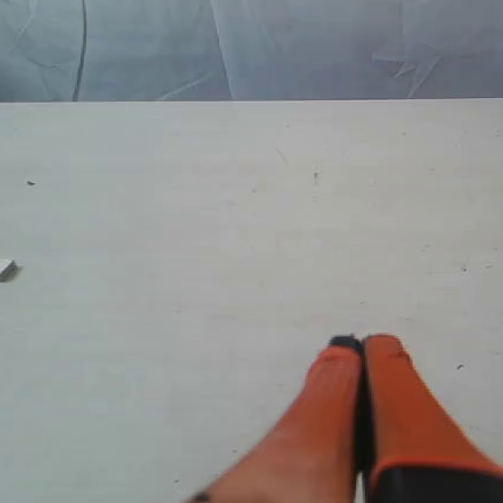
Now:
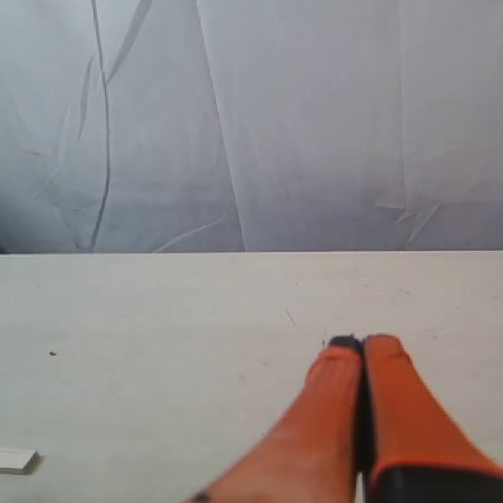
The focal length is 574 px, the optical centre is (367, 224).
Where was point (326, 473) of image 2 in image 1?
on the gripper
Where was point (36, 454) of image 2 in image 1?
[14, 264]
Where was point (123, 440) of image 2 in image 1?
[105, 253]
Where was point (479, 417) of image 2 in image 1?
[477, 233]
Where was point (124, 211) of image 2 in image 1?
[104, 68]
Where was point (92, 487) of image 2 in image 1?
[73, 291]
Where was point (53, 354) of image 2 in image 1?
[30, 183]
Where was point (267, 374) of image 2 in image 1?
[256, 199]
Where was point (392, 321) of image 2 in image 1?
[388, 156]
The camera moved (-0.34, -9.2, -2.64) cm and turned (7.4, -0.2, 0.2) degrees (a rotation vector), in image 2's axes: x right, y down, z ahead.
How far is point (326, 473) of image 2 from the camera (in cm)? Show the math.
Match in image 1: it moves with the camera, so can't triangulate
Estimated depth ≈ 6.9 cm
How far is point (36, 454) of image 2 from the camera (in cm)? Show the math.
Match in image 1: (14, 264)
Lens distortion: small
Corrected for the turn = (14, 264) rotated by (-7.4, 0.2, -0.2) degrees = (11, 341)
Disparity in y = 341 − 454 = -113 px
Pixels from centre = 341 − 224 = 117 px
Depth = (focal length × move down − pixels from centre × move ahead) / disparity = (574 × (-9.2) − 117 × (-2.64)) / (-113) = (-5280.8 − (-308.88)) / (-113) = -4971.92 / (-113) = 44.0 cm
